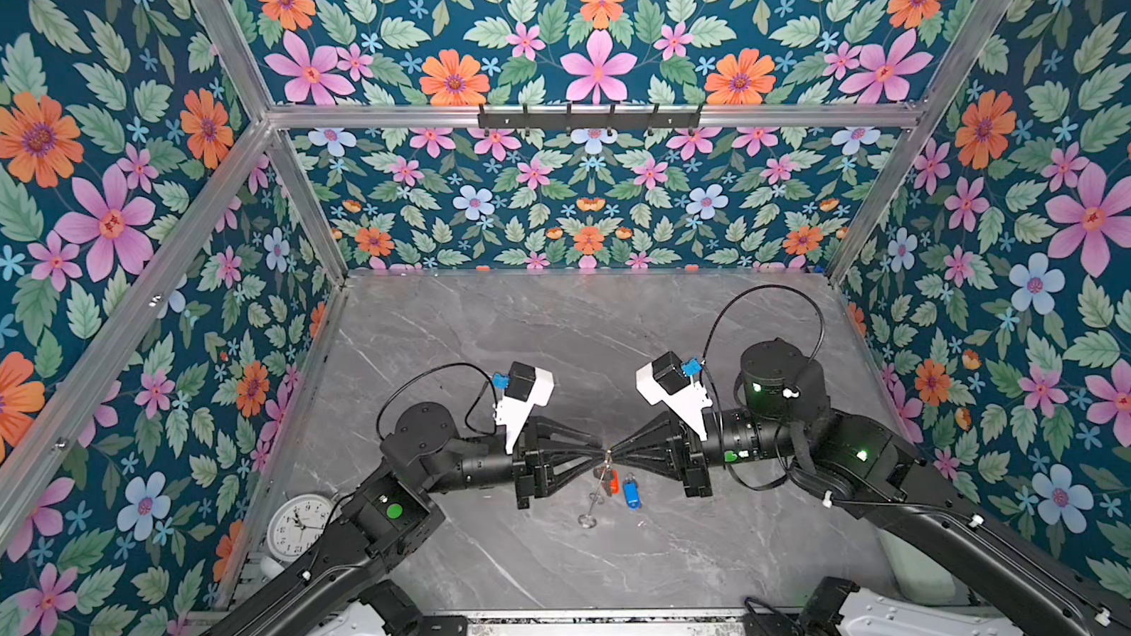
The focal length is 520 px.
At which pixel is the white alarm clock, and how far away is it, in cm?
(299, 520), 83.1 cm
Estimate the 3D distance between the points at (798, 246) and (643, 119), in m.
0.532
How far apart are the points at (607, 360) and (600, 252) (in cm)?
28.2
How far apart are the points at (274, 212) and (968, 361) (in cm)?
129.2
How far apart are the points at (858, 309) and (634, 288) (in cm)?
51.6
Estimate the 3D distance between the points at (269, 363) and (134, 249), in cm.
36.4
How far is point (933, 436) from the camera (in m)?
0.963
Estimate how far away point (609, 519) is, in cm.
87.4
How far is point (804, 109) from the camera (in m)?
0.957
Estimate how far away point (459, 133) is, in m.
0.993
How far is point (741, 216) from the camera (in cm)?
115.8
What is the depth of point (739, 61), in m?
0.890
